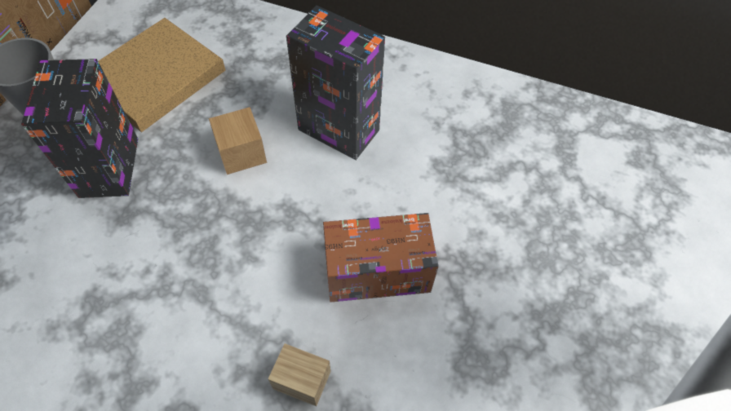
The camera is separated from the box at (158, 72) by 84.9 cm.
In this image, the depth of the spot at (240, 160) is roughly 77.3 cm.
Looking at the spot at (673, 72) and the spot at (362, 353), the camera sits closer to the spot at (362, 353).
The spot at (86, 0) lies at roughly 108.3 cm from the camera.
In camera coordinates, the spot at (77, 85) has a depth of 66.2 cm.
